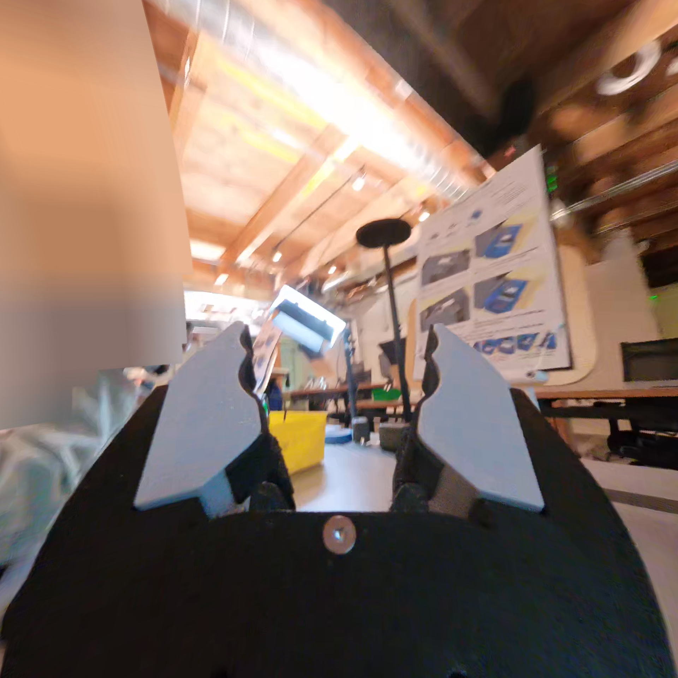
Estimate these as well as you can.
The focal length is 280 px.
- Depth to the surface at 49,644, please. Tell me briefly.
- The surface at 49,644 sits about 0.04 meters away.
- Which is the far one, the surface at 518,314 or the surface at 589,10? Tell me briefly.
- I'd go with the surface at 589,10.
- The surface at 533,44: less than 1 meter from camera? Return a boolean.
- false
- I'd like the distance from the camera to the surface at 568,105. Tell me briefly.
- 2.85 meters.
